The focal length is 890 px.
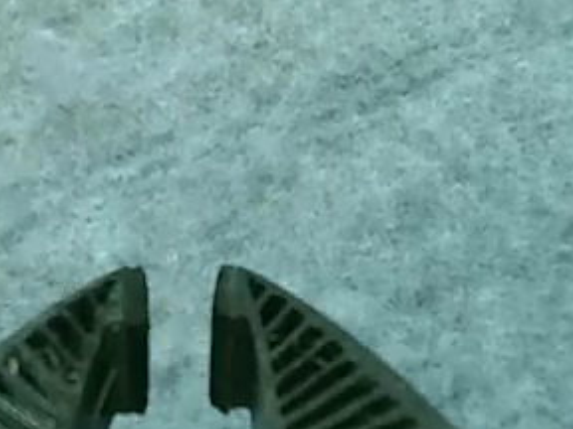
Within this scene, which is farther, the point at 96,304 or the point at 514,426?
the point at 514,426

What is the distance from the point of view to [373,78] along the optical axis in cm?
19.0

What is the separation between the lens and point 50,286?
180 millimetres

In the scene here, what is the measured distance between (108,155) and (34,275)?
2.9 cm

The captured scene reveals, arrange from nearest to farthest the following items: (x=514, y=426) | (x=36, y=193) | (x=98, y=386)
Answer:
(x=98, y=386) → (x=514, y=426) → (x=36, y=193)

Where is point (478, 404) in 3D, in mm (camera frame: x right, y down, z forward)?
(33, 33, 164)

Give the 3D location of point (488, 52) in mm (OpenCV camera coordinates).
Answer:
(42, -34, 189)

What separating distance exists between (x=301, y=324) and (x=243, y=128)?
0.261 feet

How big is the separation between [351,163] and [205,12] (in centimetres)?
5.1

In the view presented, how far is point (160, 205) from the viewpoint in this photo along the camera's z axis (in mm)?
184

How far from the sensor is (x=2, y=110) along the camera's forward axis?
0.646 ft

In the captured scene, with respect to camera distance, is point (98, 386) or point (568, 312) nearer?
point (98, 386)

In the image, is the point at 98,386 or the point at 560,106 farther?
the point at 560,106

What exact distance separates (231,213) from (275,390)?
0.080 meters

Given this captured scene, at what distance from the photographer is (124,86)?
0.196 m

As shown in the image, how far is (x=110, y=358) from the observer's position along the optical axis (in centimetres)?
11.5

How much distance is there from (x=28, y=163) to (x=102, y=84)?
2.4 centimetres

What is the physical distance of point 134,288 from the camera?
0.124m

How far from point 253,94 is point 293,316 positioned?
8.2 cm

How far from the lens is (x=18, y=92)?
0.651ft

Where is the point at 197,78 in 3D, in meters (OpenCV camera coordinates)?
(-0.019, -0.030, 0.195)

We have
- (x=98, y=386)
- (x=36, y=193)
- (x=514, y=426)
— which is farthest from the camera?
(x=36, y=193)

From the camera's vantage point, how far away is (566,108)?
0.183 metres
